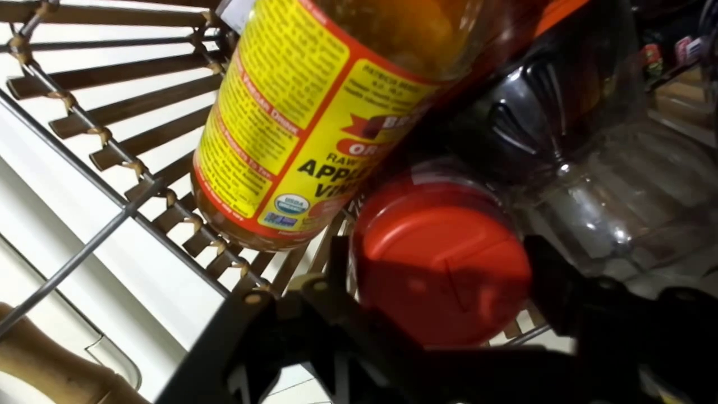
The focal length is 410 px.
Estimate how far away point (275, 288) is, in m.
0.213
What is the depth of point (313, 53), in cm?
11.4
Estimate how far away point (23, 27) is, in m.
0.155
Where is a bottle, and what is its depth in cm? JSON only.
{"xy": [345, 65], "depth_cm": 11.4}
